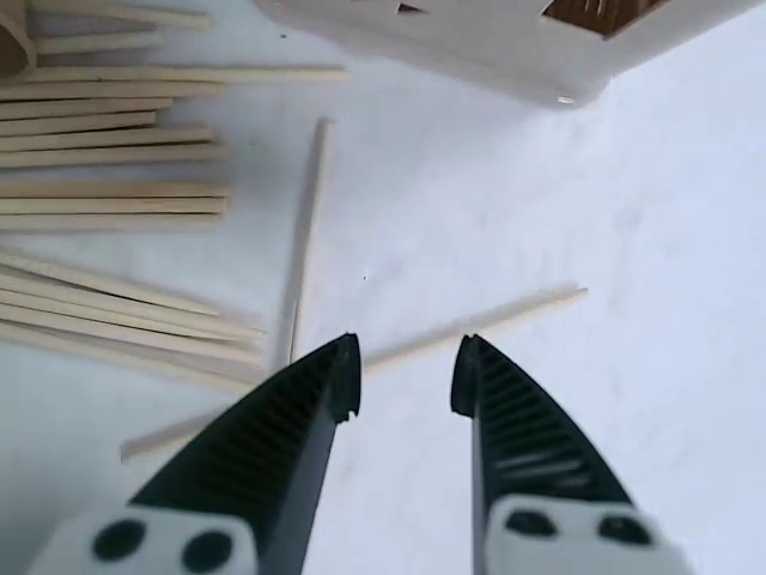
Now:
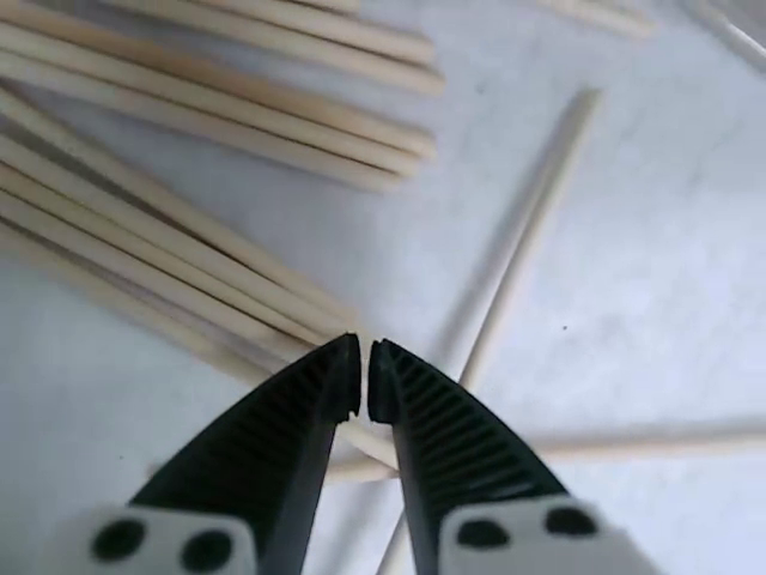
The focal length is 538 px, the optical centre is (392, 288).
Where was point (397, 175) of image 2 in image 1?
[216, 214]
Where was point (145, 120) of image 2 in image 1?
[48, 231]
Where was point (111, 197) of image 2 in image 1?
[43, 284]
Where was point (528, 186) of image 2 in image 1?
[305, 194]
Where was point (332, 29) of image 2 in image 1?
[143, 137]
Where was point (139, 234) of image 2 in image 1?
[66, 302]
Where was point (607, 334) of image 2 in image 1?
[392, 274]
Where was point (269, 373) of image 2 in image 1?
[177, 364]
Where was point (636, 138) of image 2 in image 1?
[366, 141]
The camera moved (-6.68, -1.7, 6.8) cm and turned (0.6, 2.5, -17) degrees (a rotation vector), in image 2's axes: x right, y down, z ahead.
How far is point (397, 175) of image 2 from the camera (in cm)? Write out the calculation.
Same point in image 1: (216, 214)
Lens distortion: small
Without the rotation = (216, 214) rotated by (-0.6, -2.5, 17) degrees = (219, 166)
Disparity in x = 219 - 397 = -178 px
Pixels from centre = 219 - 392 = -173 px
Depth = (focal length * move right - pixels from centre * move ahead) / disparity = (538 * (-6.68) - (-173) * 6.8) / (-178) = (-3593.84 - (-1176.4)) / (-178) = -2417.44 / (-178) = 13.6 cm
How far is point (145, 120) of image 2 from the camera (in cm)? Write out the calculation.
Same point in image 1: (48, 231)
Lens distortion: small
Without the rotation = (48, 231) rotated by (-0.6, -2.5, 17) degrees = (47, 131)
Disparity in x = 47 - 145 = -98 px
Pixels from centre = 47 - 392 = -345 px
Depth = (focal length * move right - pixels from centre * move ahead) / disparity = (538 * (-6.68) - (-345) * 6.8) / (-98) = (-3593.84 - (-2346)) / (-98) = -1247.84 / (-98) = 12.7 cm
